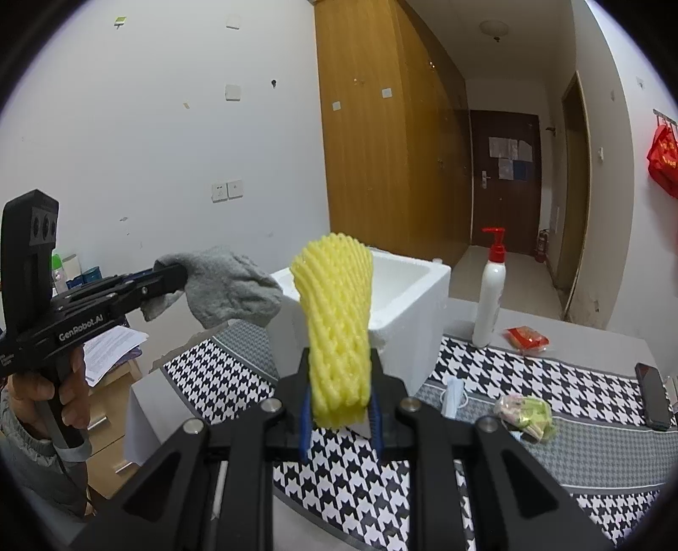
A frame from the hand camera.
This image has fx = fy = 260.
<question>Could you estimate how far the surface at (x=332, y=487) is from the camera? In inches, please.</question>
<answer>~8.3 inches.</answer>
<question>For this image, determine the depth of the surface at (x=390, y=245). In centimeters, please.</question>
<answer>~158.8 centimeters.</answer>
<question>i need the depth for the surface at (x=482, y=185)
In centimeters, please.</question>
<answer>~311.0 centimeters.</answer>
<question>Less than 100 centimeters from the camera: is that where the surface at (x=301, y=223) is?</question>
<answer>No.</answer>
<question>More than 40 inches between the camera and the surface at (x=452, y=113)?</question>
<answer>Yes.</answer>
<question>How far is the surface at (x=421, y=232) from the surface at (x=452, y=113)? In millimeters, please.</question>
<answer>~1544 millimeters.</answer>
